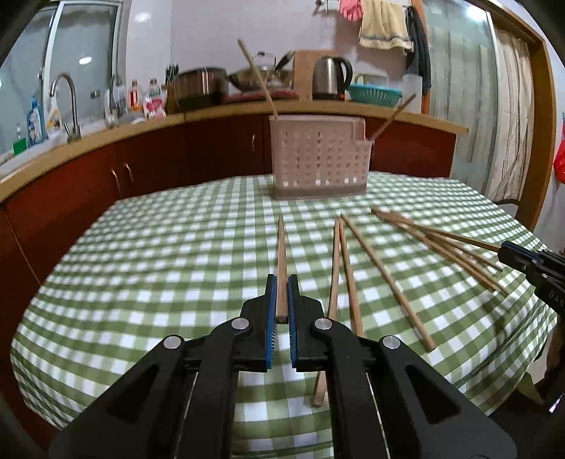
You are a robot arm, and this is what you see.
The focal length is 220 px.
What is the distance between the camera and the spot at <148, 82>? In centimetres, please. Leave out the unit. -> 84
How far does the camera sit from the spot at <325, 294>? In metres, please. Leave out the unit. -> 0.20
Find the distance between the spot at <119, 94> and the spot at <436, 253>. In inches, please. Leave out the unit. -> 55
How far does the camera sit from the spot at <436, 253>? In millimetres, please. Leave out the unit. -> 238
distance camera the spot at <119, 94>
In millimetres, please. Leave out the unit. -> 747
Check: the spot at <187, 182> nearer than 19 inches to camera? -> no
